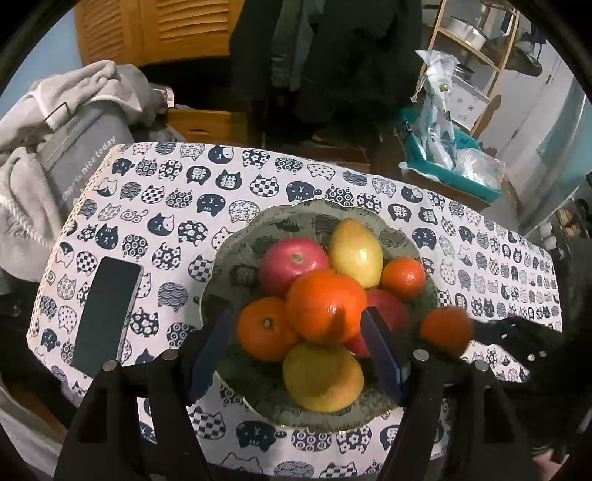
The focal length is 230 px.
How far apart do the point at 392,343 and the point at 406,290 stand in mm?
149

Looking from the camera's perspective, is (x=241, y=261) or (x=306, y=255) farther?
(x=241, y=261)

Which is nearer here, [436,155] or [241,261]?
[241,261]

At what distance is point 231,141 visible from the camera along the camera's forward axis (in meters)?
0.72

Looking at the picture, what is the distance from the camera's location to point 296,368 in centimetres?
16.1

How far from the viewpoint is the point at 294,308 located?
16.5 centimetres

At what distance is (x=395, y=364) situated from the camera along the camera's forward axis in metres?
0.07

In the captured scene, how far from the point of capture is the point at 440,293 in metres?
0.25

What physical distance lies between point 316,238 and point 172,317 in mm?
203

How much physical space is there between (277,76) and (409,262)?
509mm

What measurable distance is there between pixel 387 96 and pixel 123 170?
0.62 metres

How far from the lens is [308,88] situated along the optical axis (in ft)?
1.37

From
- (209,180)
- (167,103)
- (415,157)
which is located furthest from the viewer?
(167,103)

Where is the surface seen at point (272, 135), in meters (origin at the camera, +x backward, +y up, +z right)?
(-0.776, 0.428, -0.083)

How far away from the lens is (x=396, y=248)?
0.25 m

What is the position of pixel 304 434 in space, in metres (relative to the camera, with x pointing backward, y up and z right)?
(-0.173, -0.186, 0.010)

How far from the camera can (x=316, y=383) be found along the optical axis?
6.02 inches

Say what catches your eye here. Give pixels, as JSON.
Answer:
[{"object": "glazed ceramic bowl", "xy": [236, 255]}]
